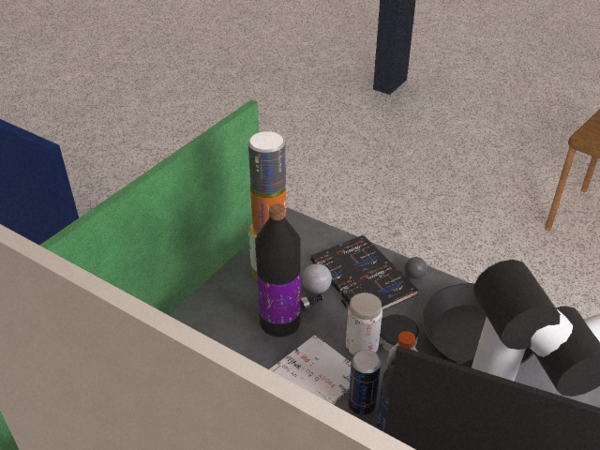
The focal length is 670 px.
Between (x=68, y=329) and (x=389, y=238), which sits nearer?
(x=68, y=329)

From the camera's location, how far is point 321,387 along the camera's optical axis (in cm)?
131.0

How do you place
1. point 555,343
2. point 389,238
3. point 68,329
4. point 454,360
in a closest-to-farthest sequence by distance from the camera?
point 68,329
point 555,343
point 454,360
point 389,238

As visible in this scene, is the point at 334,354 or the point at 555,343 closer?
the point at 555,343

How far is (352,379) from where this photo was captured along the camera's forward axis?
1224 mm

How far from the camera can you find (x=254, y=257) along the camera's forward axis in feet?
4.906

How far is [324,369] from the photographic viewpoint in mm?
1343

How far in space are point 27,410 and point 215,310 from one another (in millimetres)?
496

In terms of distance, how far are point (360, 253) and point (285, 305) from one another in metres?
0.311

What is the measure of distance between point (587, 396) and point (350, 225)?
5.678ft

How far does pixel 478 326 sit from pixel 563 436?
664 mm

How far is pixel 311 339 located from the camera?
1.403 metres

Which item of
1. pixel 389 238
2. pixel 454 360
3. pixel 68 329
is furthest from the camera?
pixel 389 238

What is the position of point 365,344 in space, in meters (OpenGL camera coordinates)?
(0.131, -0.240, -1.346)

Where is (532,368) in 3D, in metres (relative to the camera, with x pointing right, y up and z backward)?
(0.472, -0.292, -1.356)

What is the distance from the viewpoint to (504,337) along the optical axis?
918mm

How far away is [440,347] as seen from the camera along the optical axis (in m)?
1.394

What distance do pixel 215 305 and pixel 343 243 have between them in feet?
1.153

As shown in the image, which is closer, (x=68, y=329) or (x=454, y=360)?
(x=68, y=329)

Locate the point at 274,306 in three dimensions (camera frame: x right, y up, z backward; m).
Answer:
(-0.052, -0.164, -1.362)

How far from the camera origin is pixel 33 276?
2.469 feet

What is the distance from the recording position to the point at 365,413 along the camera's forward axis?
1.266m

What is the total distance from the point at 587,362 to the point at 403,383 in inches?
10.50
